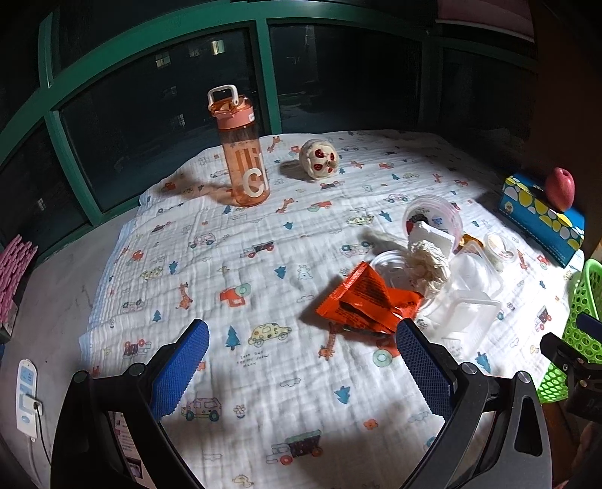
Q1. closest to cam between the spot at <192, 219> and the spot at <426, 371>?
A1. It looks like the spot at <426, 371> is nearer.

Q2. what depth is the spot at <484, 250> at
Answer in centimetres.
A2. It's roughly 27.4 centimeters from the lens.

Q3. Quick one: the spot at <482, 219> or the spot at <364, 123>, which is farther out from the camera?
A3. Probably the spot at <364, 123>.

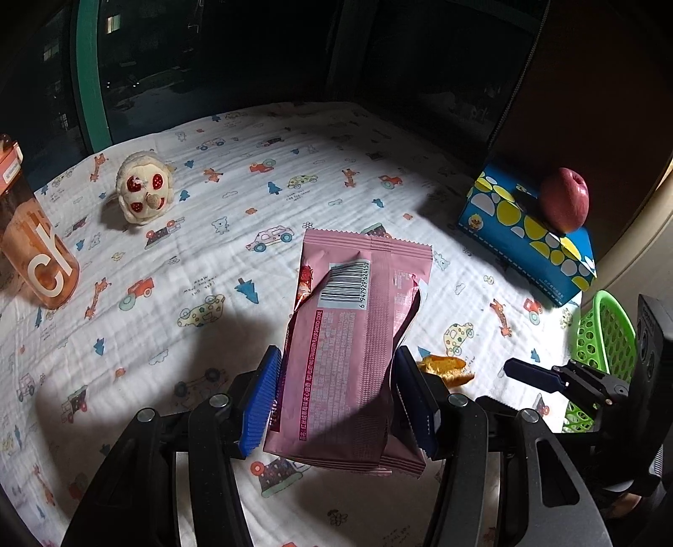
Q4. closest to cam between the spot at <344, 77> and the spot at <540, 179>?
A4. It looks like the spot at <540, 179> is nearer.

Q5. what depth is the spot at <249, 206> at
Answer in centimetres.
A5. It's roughly 29.9 centimeters from the lens.

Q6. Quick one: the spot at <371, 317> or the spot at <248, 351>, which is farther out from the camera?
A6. Probably the spot at <248, 351>.

